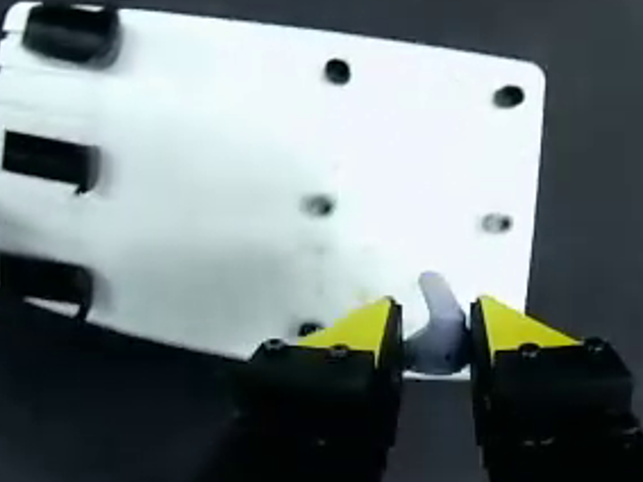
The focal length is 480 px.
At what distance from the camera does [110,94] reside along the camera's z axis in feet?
0.709

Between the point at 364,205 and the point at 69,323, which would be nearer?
the point at 364,205

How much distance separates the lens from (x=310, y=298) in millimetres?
224

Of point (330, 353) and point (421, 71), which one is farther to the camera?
point (421, 71)

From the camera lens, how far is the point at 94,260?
22.7 centimetres

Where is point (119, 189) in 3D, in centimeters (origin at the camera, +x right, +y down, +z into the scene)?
(-10.0, -1.9, 22.2)

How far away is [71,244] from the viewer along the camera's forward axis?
22.7 centimetres

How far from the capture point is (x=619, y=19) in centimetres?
20.3

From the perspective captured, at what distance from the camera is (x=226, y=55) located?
211 millimetres

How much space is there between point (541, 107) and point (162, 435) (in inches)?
10.40

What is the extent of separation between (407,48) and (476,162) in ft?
0.203

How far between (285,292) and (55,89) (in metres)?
0.156

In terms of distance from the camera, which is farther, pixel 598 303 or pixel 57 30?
pixel 598 303

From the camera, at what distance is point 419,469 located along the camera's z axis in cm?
24.0

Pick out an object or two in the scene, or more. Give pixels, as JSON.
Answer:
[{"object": "small white earbud", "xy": [441, 342]}]

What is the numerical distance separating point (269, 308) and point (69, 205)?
11.4cm

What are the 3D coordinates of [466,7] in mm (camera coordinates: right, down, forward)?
(68, -114, 207)

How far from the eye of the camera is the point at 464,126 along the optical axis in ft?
0.686
